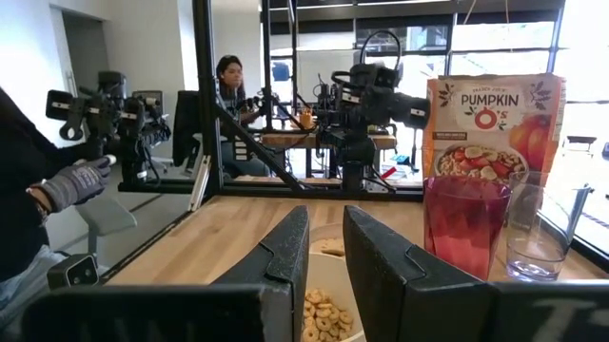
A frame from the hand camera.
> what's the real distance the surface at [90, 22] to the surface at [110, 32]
It's about 25.3 centimetres.
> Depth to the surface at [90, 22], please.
407.2 centimetres or so.
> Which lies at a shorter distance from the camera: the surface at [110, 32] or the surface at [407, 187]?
The surface at [407, 187] is nearer.
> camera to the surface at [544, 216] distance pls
The depth is 42.0 centimetres.
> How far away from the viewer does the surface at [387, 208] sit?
It's 80.2 centimetres away.
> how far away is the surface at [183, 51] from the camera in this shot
It's 418.9 centimetres away.
